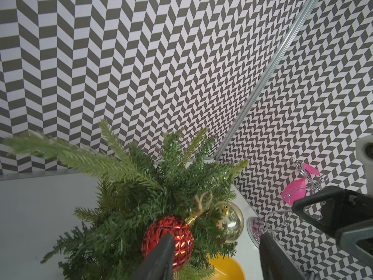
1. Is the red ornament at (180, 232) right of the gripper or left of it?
I'd say left.
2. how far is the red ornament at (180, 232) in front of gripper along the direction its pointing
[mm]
Approximately 43 millimeters.
